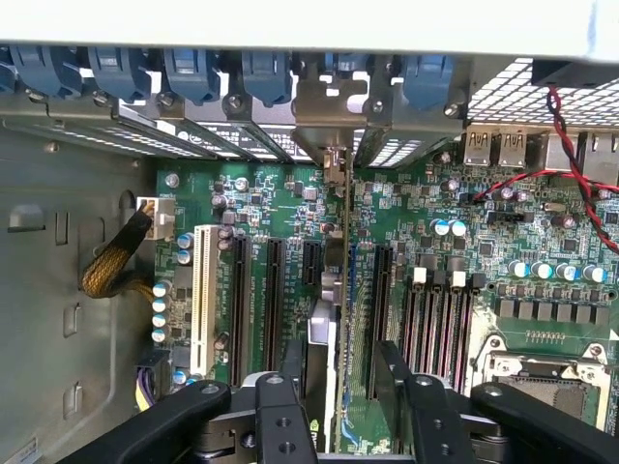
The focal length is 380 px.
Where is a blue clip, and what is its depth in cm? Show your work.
Position in the image: (267, 79)
Edge pixels: (243, 79), (291, 79)
Apparent span = 291 − 243 = 48 px
Actual span ≈ 1.3 cm
Distance = focal length × actual span / apparent span = 380 × 1.3 / 48 = 10.3 cm
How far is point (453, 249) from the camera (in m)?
0.215
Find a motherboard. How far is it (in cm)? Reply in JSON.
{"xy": [493, 289], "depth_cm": 21.5}
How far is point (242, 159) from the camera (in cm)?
21.5
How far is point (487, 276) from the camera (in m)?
0.215
